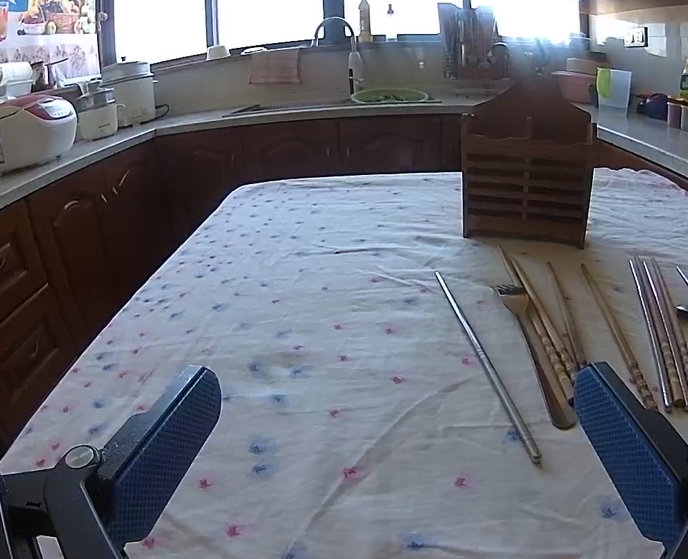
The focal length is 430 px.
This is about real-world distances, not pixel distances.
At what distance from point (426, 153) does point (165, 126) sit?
3.339 ft

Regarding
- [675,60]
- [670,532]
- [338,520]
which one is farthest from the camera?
[675,60]

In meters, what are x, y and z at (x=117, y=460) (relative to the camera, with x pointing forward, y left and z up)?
(0.069, 0.044, -0.035)

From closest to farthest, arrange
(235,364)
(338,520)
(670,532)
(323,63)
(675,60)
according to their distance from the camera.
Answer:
(670,532)
(338,520)
(235,364)
(675,60)
(323,63)

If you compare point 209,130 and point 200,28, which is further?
point 200,28

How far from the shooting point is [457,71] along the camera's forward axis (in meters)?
1.60

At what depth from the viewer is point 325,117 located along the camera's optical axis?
139.9 centimetres

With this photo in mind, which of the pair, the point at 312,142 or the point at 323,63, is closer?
the point at 312,142

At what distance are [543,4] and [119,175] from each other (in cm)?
202.8

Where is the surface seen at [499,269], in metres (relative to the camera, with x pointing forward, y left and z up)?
(0.394, -0.149, 0.008)

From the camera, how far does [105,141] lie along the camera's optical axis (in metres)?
1.33

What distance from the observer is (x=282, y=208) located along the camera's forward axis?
616 millimetres

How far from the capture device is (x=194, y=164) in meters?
1.52

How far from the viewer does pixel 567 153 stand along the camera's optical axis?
15.15 inches

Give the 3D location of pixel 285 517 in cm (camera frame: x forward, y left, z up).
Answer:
(18.7, 3.1, -11.7)

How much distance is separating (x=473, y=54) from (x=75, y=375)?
1.77m

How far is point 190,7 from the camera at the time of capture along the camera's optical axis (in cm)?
186.7

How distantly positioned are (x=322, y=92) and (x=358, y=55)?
255mm

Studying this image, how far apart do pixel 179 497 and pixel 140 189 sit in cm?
143.9

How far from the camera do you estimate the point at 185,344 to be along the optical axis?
1.068 feet

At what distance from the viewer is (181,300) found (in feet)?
1.28

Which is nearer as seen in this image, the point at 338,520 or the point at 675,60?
the point at 338,520

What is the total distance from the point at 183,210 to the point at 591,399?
5.567 feet
